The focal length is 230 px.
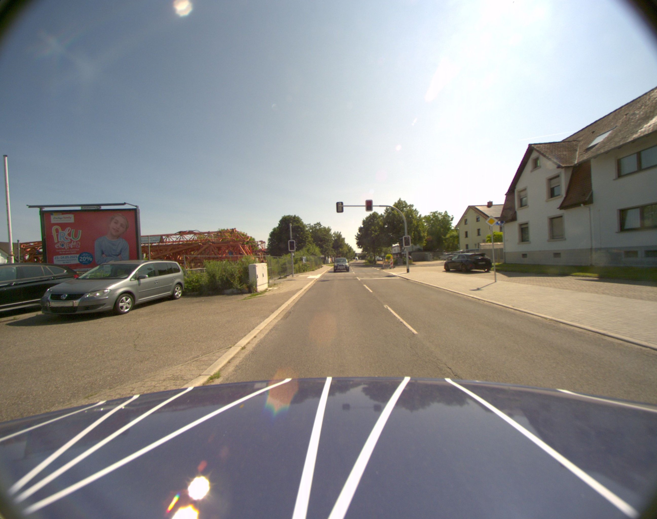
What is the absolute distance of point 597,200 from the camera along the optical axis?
14.2m

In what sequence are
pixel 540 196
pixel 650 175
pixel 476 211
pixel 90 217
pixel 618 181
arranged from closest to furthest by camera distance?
pixel 90 217
pixel 650 175
pixel 618 181
pixel 540 196
pixel 476 211

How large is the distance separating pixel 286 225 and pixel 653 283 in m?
61.3

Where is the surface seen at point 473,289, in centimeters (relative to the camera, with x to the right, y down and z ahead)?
(676, 128, 1085)

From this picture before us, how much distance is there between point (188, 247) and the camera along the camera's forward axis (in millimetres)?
15150

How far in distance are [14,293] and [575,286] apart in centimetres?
2028

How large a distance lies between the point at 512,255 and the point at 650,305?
58.9ft

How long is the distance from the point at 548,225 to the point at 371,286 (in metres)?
15.6

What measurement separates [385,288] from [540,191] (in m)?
16.5

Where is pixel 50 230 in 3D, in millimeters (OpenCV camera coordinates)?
(-12183, -1374, 10067)

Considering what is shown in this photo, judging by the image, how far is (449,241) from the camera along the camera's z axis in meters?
57.1

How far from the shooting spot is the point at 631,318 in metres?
5.55

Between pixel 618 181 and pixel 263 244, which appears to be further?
pixel 263 244

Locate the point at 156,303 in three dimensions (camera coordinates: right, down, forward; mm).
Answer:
(-6964, 1681, 9277)

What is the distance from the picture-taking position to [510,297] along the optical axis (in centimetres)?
871

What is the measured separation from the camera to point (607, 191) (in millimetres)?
13590

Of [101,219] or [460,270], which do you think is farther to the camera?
[460,270]

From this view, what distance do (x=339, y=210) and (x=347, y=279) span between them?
711 centimetres

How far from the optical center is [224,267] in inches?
439

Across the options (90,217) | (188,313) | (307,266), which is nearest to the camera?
(188,313)

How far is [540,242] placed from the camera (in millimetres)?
18690

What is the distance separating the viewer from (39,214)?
9.94 metres

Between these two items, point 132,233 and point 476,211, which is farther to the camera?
point 476,211
